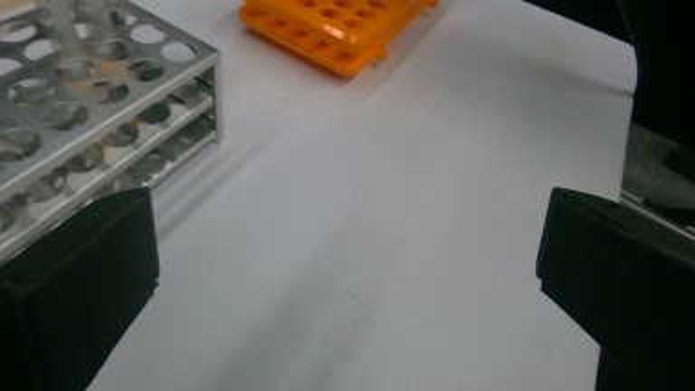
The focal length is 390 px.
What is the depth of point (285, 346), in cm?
20.1
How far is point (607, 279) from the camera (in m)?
0.07
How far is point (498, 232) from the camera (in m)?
0.27
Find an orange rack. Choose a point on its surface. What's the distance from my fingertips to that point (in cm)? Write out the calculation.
Where the fingertips would meet: pixel (347, 196), depth ≈ 11.2 cm
Orange rack: pixel (332, 6), depth ≈ 32.5 cm
Forward = object depth − fingertip depth = 32.5 − 11.2 = 21.3 cm
Right of the fingertips ≈ 0.8 cm
Down from the fingertips ≈ -14.6 cm
Straight-line distance = √(forward² + right² + down²) = √(21.3² + 0.8² + (-14.6)²) = 25.8 cm
